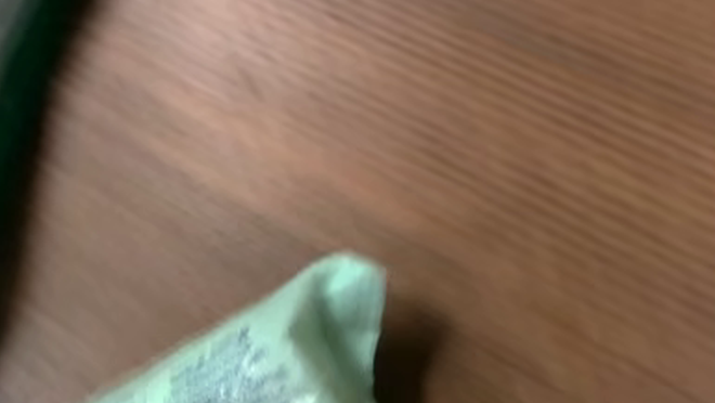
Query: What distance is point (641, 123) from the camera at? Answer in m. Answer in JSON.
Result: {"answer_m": 0.111}
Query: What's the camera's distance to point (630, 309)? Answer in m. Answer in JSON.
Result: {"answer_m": 0.107}
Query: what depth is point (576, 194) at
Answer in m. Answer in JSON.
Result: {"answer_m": 0.112}
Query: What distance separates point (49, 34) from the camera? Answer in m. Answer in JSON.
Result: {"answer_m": 0.138}
